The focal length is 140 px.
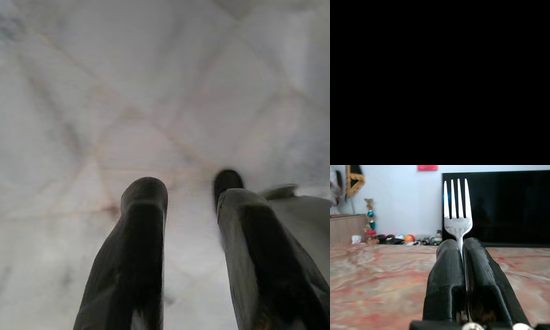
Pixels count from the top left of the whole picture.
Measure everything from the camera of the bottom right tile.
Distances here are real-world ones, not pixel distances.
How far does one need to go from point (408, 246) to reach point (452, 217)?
0.816 meters

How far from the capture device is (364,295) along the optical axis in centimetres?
38.5

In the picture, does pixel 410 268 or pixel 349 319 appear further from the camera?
pixel 410 268

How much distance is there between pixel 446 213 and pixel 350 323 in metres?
0.320

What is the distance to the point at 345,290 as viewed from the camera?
1.330ft

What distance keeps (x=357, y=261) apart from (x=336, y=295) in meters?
0.273

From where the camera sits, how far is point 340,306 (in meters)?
0.340

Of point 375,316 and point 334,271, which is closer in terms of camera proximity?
point 375,316

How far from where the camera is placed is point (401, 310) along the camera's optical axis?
32.5 cm

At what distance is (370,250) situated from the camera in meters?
0.830

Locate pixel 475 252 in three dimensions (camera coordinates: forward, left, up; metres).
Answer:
(0.074, -0.019, -0.003)

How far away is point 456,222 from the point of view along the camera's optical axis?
4.47 inches

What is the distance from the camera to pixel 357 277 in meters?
0.477

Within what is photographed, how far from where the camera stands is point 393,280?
46.3 cm

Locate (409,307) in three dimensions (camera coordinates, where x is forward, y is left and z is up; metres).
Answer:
(0.335, 0.073, -0.149)

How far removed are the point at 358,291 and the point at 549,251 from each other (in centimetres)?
100.7

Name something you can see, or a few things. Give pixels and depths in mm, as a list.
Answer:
- fork (458,225): 112 mm

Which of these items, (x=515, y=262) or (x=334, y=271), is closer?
(x=334, y=271)
